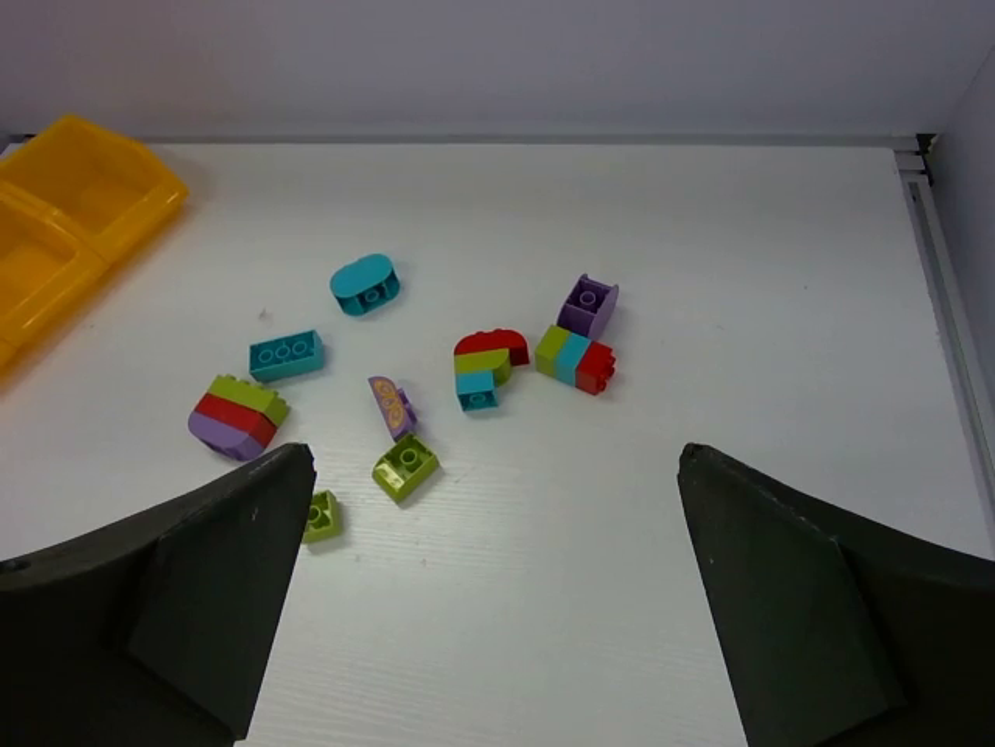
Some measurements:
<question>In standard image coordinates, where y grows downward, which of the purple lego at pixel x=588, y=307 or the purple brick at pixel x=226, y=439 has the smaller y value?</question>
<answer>The purple lego.</answer>
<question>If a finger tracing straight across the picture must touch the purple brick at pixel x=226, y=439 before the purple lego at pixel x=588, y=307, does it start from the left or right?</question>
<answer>Left.</answer>
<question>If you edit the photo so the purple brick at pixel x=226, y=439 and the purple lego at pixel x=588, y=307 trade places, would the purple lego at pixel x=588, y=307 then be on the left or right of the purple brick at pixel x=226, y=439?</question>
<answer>Left.</answer>
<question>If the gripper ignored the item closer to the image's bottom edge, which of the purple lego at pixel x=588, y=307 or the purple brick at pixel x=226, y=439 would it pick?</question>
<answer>The purple lego.</answer>
